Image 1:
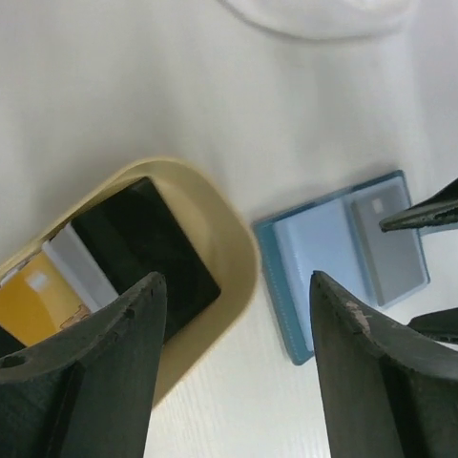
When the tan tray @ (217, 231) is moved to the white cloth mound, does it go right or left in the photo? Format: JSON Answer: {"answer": "right"}
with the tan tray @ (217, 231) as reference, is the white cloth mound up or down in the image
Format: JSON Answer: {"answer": "up"}
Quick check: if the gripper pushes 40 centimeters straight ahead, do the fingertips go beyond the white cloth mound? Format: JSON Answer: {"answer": true}
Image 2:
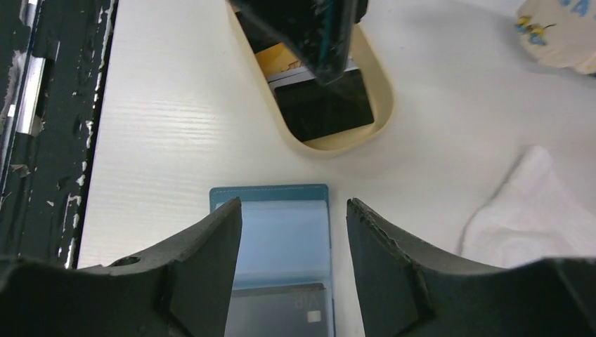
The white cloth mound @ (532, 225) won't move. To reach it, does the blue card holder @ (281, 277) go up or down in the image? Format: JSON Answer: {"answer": "up"}
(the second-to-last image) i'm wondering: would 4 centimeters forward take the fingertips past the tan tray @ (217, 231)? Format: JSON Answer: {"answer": false}
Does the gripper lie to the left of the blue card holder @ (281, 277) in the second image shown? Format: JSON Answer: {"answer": false}
